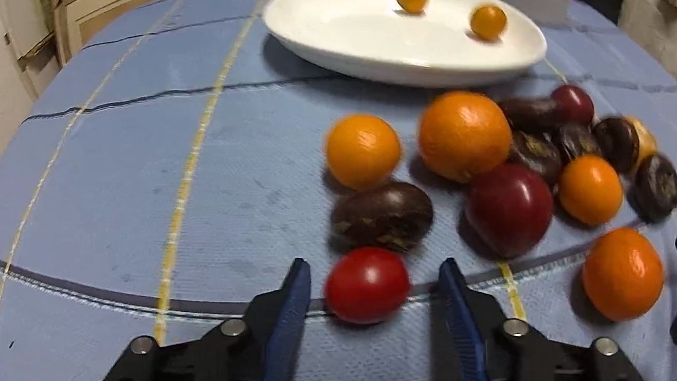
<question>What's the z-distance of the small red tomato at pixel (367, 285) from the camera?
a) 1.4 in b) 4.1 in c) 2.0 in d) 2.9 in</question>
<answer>b</answer>
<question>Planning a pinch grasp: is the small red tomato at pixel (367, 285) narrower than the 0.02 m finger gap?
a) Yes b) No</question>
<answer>b</answer>
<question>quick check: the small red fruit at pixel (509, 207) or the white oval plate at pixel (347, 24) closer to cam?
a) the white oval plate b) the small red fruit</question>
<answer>b</answer>
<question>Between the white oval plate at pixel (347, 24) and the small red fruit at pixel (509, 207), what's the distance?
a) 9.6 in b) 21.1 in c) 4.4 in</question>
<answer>a</answer>
